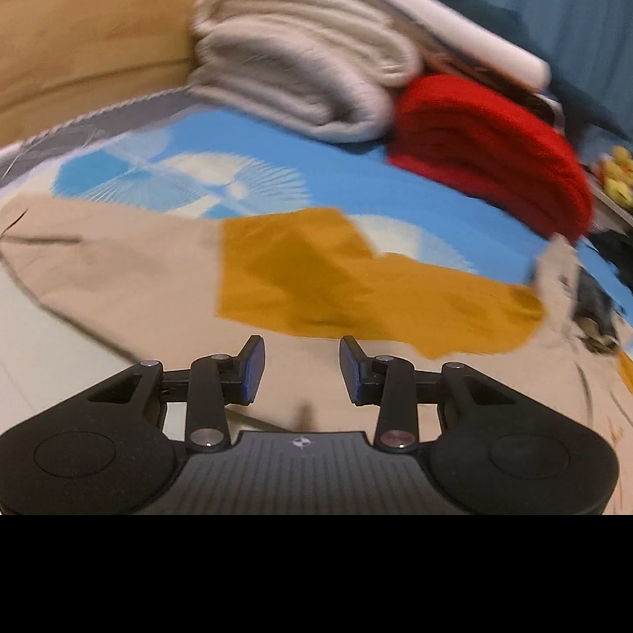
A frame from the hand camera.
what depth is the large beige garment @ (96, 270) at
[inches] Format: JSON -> {"estimate_in": 10.9}
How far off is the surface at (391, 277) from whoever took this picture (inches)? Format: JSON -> {"estimate_in": 13.3}
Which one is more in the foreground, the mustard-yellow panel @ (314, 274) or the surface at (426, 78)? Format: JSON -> {"estimate": "mustard-yellow panel @ (314, 274)"}
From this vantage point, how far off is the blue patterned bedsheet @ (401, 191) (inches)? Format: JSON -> {"estimate_in": 24.5}
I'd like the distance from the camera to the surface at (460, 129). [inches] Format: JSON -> {"estimate_in": 24.2}
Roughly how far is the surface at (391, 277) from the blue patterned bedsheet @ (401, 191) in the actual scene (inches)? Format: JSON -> {"estimate_in": 13.2}
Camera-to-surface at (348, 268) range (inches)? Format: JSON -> {"estimate_in": 11.8}
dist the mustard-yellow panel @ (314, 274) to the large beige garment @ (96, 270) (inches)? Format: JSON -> {"estimate_in": 8.8}
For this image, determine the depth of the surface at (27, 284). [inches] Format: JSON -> {"estimate_in": 9.7}
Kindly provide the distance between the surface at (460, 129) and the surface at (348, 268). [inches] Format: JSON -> {"estimate_in": 20.1}
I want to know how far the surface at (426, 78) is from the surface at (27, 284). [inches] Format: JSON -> {"estimate_in": 33.2}
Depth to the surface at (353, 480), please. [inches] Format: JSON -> {"estimate_in": 1.9}
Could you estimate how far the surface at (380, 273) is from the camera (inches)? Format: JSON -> {"estimate_in": 12.8}
